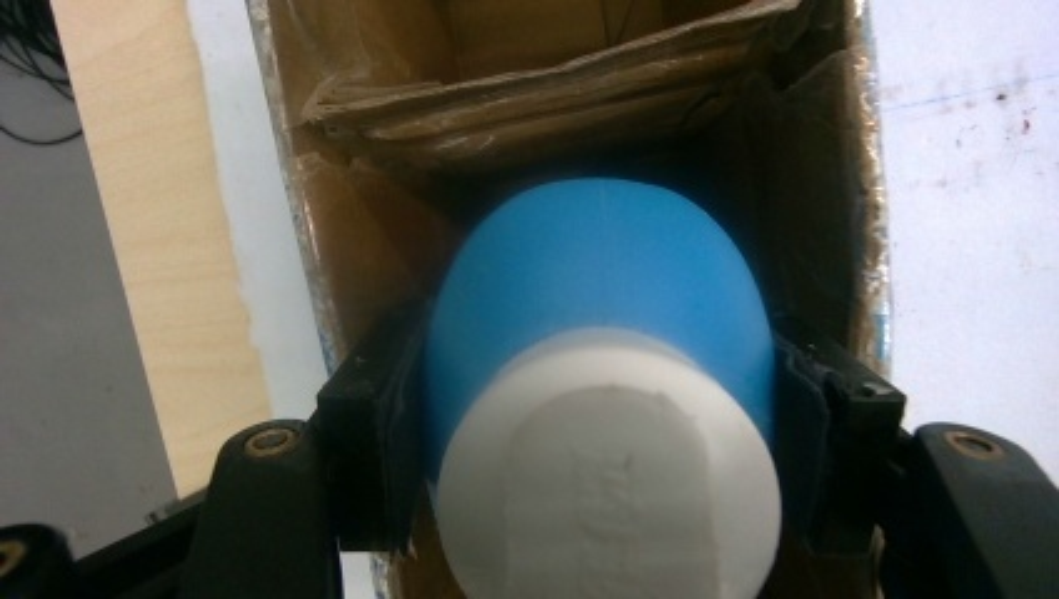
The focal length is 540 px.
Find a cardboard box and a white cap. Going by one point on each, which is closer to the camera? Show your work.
Cardboard box: pixel (450, 101), depth ≈ 10.9 cm
White cap: pixel (608, 490), depth ≈ 5.9 cm
Compare the depths: 5.9 < 10.9
Answer: white cap
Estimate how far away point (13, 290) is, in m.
1.08
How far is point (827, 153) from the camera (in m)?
0.10
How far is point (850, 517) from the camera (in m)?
0.08
